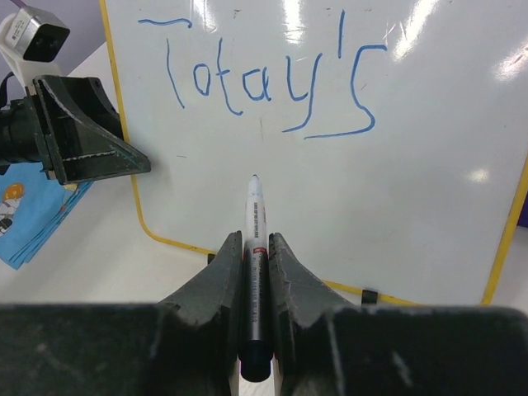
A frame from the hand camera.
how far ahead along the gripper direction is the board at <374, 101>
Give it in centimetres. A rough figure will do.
Something like 13 centimetres.
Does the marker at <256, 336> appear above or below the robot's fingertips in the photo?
In the photo, the marker at <256, 336> is below the robot's fingertips.
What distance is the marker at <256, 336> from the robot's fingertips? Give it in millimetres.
57 millimetres, roughly.
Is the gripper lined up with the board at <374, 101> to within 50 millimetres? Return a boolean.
False
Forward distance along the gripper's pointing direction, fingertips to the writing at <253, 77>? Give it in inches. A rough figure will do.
Around 7 inches forward.
